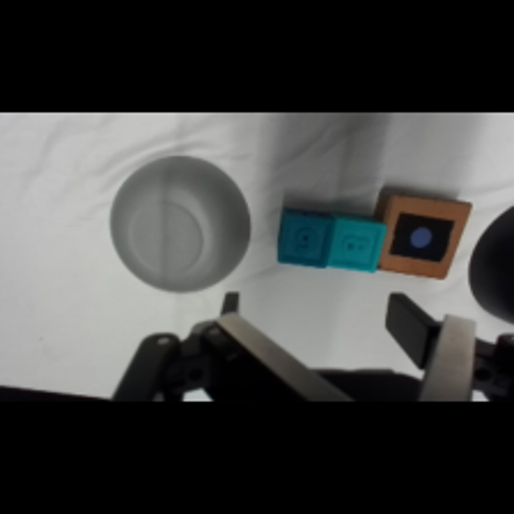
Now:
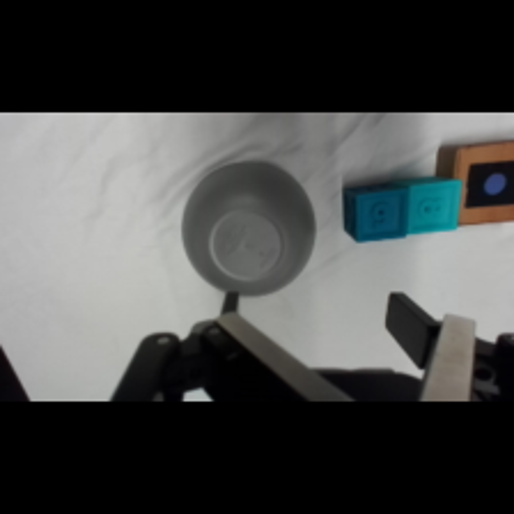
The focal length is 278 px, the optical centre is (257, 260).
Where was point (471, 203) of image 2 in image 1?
[395, 250]
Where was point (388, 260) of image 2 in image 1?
[316, 288]
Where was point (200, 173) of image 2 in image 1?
[145, 157]
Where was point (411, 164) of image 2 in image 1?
[353, 199]
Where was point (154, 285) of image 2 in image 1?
[81, 258]
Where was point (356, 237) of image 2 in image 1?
[279, 257]
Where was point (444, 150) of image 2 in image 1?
[384, 193]
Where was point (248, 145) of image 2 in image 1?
[197, 142]
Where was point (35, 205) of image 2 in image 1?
out of view
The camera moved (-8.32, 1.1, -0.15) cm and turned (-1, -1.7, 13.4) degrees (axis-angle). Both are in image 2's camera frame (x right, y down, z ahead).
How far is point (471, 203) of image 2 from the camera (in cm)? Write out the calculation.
In image 1: (395, 250)
Lens distortion: small
With the camera's turn undone = (395, 250) rotated by (1, 1.7, -13.4) degrees = (399, 212)
Shift in x = 399 - 471 = -72 px
Pixels from centre = 399 - 257 = 142 px
Depth = (focal length * move right - pixels from centre * move ahead) / shift = (278 * (-8.32) - 142 * (-0.15)) / (-72) = (-2312.96 - (-21.3)) / (-72) = -2291.66 / (-72) = 31.8 cm
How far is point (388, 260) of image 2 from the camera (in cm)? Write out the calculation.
In image 1: (316, 288)
Lens distortion: small
With the camera's turn undone = (316, 288) rotated by (1, 1.7, -13.4) degrees = (329, 268)
Shift in x = 329 - 388 = -59 px
Pixels from centre = 329 - 257 = 72 px
Depth = (focal length * move right - pixels from centre * move ahead) / shift = (278 * (-8.32) - 72 * (-0.15)) / (-59) = (-2312.96 - (-10.8)) / (-59) = -2302.16 / (-59) = 39.0 cm
